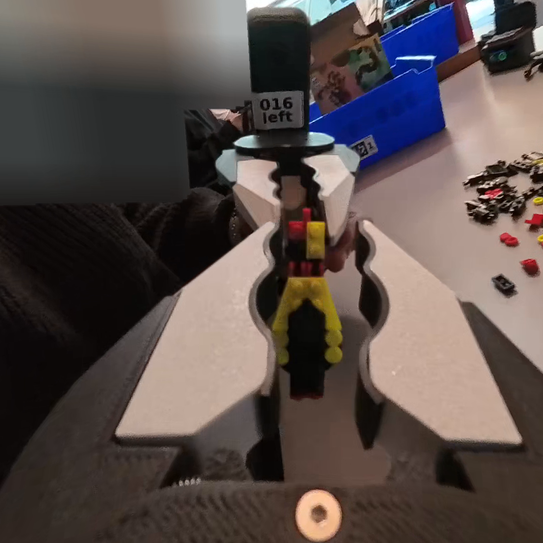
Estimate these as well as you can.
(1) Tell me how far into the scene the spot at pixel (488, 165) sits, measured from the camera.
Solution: 38.7cm
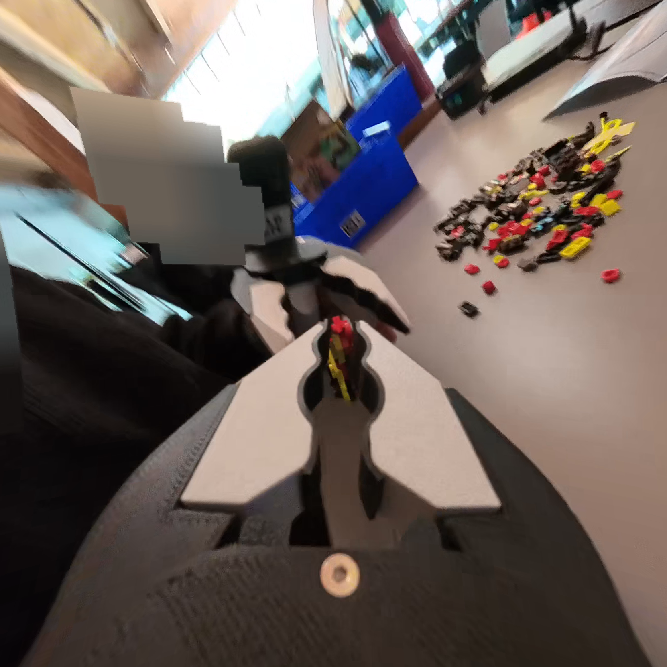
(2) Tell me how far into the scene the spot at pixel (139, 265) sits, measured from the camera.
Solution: 123.3cm
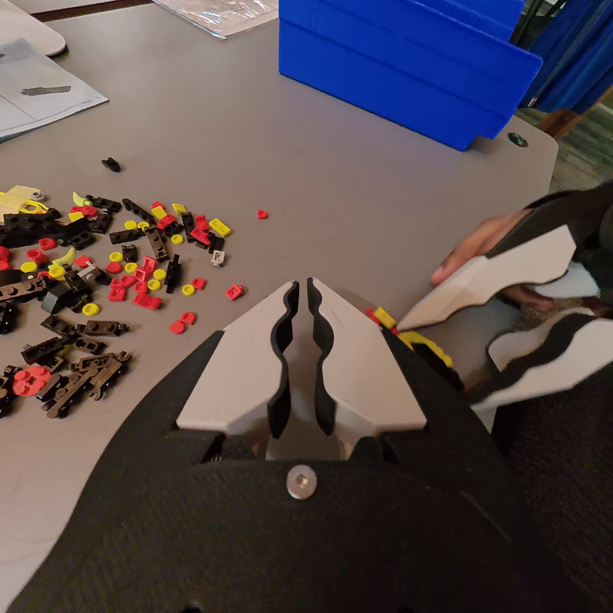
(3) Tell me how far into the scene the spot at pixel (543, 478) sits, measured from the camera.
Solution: 14.8cm
